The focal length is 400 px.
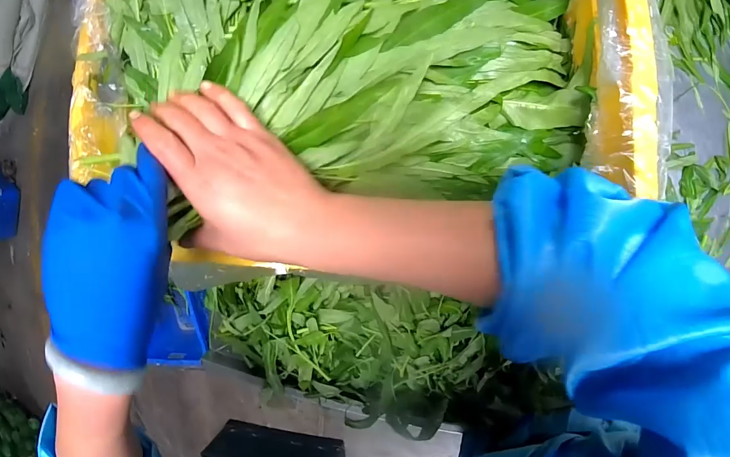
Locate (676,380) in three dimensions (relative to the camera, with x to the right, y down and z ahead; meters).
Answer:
(0.159, 0.079, 0.146)

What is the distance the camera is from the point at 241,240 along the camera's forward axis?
25.7 centimetres

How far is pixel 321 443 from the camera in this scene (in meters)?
1.591

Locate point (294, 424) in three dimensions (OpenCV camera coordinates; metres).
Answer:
(-0.348, 0.921, 1.697)

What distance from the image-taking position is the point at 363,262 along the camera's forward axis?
0.249 m

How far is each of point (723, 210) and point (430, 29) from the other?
565mm

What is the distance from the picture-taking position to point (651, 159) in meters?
0.241

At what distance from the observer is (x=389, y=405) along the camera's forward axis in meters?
0.582

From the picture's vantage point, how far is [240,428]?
167.8cm

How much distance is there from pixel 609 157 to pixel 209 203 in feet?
0.952

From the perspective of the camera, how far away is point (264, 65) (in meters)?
0.288

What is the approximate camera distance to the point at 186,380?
1.740 meters

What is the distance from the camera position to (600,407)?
18.9 centimetres

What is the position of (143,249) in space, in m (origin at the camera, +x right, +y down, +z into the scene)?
(-0.126, 0.011, 0.200)
